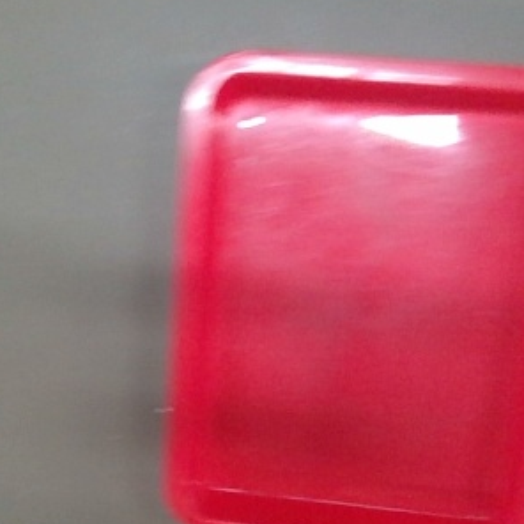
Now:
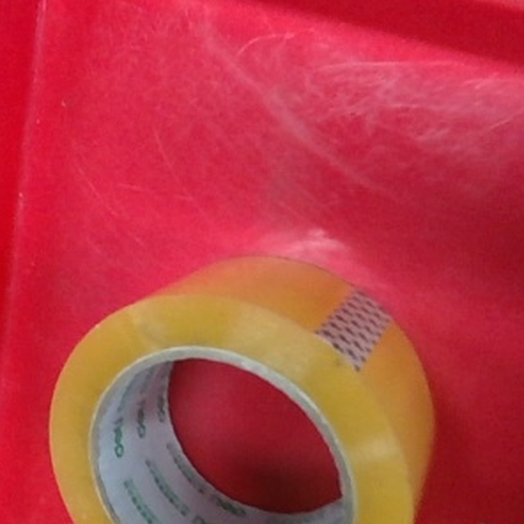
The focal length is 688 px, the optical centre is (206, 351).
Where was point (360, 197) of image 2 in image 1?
[402, 175]
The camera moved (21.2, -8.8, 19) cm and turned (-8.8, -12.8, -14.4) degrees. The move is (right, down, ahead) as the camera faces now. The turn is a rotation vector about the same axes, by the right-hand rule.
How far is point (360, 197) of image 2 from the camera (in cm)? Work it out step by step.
Same point in image 1: (402, 175)
Lens distortion: small
Corrected for the turn = (402, 175) rotated by (8.8, 12.8, 14.4) degrees = (657, 117)
Parallax in x = 657 - 360 = 297 px
Pixels from centre = 657 - 206 = 451 px
Depth = (focal length * move right - pixels from centre * move ahead) / parallax = (688 * 21.2 - 451 * 19) / 297 = (14585.6 - 8569) / 297 = 6016.6 / 297 = 20.3 cm
